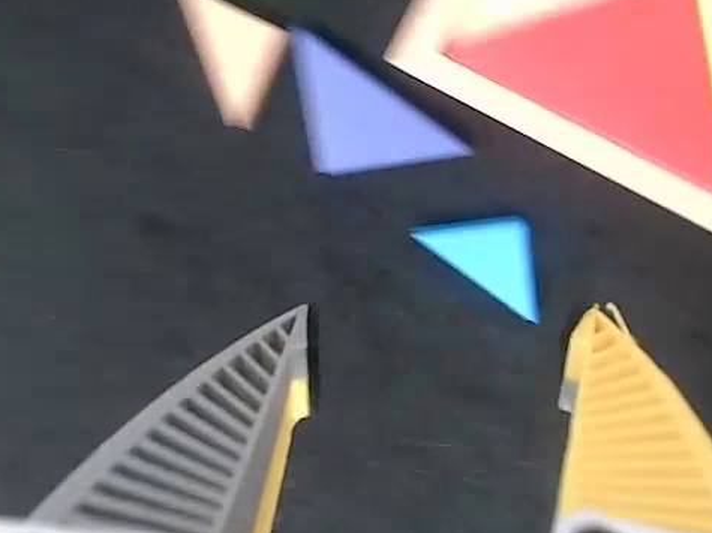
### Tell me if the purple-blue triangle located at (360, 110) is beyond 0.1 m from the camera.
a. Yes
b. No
a.

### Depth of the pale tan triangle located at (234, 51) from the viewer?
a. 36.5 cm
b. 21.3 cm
b.

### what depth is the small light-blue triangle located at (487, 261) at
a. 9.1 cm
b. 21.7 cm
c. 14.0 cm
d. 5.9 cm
b.

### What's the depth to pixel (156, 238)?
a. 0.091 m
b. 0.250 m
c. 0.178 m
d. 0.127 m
b.

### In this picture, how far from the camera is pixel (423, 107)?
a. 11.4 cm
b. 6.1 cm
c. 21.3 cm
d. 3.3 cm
c.

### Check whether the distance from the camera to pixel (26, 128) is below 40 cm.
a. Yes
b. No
a.

